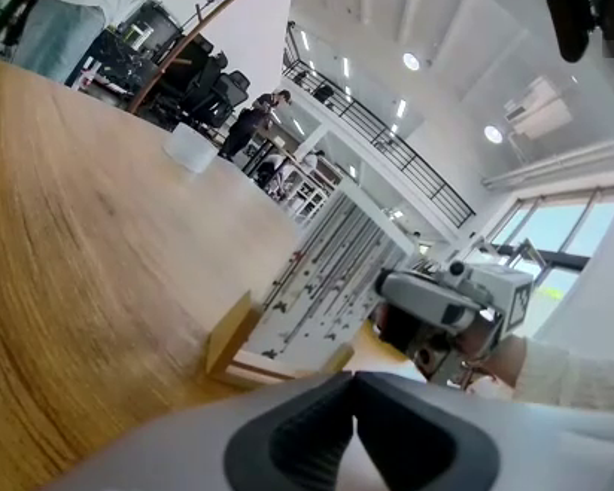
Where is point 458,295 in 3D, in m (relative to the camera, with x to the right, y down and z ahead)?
(0.148, 0.049, 0.187)

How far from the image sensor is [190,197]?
1.188ft

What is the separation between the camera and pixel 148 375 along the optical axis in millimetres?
111

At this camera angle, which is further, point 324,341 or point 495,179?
point 495,179

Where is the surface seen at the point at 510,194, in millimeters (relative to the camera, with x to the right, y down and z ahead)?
(5010, -1408, 4229)

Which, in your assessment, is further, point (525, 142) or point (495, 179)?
point (495, 179)

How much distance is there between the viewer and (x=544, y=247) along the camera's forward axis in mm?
2688

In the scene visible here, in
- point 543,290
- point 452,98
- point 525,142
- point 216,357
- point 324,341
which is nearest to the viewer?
point 216,357

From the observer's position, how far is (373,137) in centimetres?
563.5

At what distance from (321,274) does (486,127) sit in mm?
6214

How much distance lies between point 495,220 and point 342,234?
625.0 centimetres

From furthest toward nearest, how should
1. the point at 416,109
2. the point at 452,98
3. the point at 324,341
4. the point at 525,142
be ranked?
1. the point at 416,109
2. the point at 452,98
3. the point at 525,142
4. the point at 324,341

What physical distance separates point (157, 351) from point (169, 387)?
0.025 meters

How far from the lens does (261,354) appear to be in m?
0.153

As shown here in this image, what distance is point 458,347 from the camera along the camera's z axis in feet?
0.632

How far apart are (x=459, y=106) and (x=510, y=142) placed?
1.458 metres

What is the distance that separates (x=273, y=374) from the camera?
159 mm

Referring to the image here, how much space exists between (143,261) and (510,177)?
21.335 feet

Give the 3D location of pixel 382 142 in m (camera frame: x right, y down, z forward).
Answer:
(1.941, -2.828, 5.570)

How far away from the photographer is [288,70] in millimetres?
5601

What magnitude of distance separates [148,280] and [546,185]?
5.967 metres

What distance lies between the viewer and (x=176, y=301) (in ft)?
0.577

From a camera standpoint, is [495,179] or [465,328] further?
[495,179]
